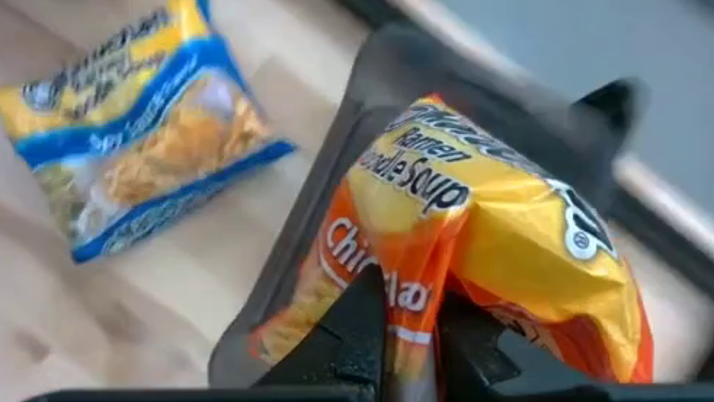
The camera is separated from the surface at 684,325 by 301 mm.
In this image, the depth of the orange Maruchan packet at 509,265 is roughly 89 mm.
The surface at 319,401 lies at roughly 34 mm from the camera.
The image puts the surface at 98,299 at a depth of 277 mm.
As the crow flies, the surface at 98,299 to the surface at 41,297 is 32 mm.
Taking depth into account, the surface at 124,48 and the surface at 226,194 are 98 mm apart.
The image puts the surface at 41,297 at a depth of 274 mm.
